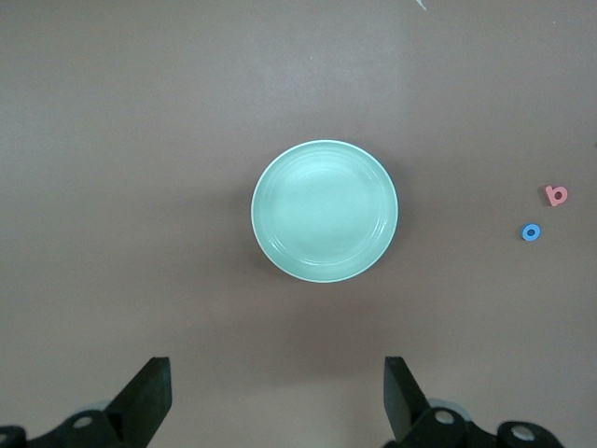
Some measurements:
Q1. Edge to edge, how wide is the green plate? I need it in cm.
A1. Looks like 19.7 cm.

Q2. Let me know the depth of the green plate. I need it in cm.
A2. It's about 50.8 cm away.

